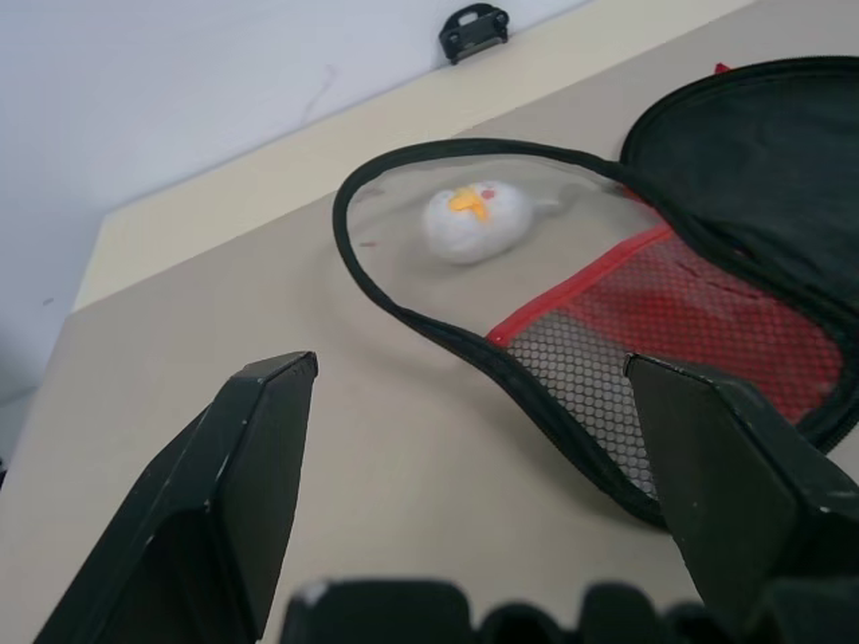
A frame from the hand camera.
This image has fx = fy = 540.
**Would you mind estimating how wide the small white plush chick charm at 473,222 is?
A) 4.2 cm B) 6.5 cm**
A

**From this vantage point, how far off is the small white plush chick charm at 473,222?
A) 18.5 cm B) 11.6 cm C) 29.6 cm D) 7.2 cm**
C

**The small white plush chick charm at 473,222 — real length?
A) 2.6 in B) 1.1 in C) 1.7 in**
A

